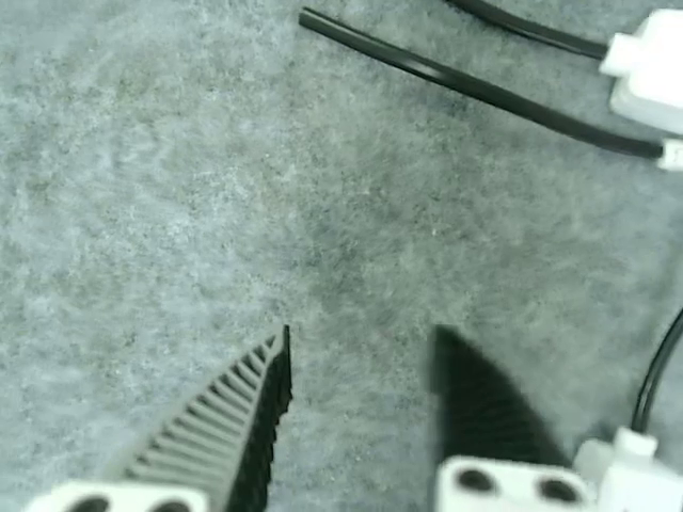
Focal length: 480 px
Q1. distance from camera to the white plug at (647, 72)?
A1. 14.3cm, roughly.

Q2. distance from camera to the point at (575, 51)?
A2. 15.2cm, roughly.

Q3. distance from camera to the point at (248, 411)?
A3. 9.4cm, roughly.

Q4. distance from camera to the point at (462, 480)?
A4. 7.4cm, roughly.

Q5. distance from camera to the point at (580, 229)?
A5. 16.2cm, roughly.

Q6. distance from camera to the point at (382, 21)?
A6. 15.1cm, roughly.

